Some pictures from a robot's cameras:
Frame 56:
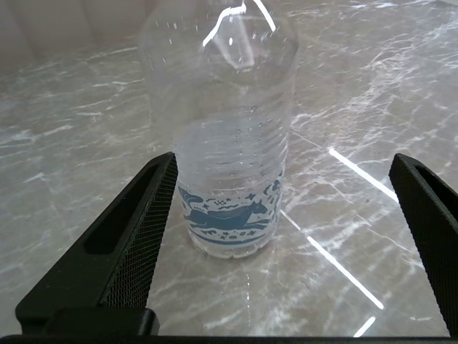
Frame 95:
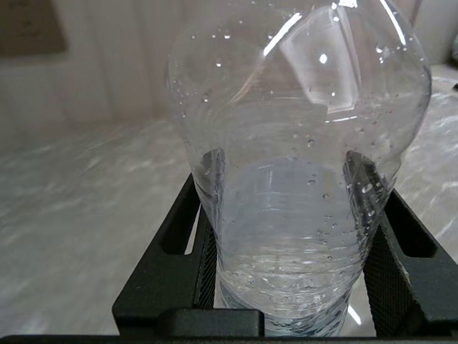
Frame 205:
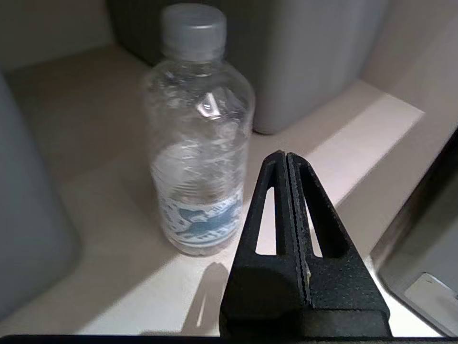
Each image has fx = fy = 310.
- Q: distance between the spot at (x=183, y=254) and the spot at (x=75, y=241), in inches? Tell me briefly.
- Estimated: 3.8 inches.
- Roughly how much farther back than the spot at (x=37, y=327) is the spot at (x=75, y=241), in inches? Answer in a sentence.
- Depth difference is 1.5 inches.
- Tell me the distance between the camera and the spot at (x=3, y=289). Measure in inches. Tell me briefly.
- Roughly 9.8 inches.
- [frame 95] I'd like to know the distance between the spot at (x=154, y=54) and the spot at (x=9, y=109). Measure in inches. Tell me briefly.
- Estimated: 9.6 inches.
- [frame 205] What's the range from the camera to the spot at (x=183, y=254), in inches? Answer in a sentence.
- The spot at (x=183, y=254) sits about 12.2 inches away.
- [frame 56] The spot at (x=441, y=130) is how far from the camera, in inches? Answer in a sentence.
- It's 13.1 inches away.
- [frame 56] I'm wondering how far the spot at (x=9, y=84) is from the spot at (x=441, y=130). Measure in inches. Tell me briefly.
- Looks like 21.5 inches.
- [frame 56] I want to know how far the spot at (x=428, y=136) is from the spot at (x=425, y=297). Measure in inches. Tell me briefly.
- 7.7 inches
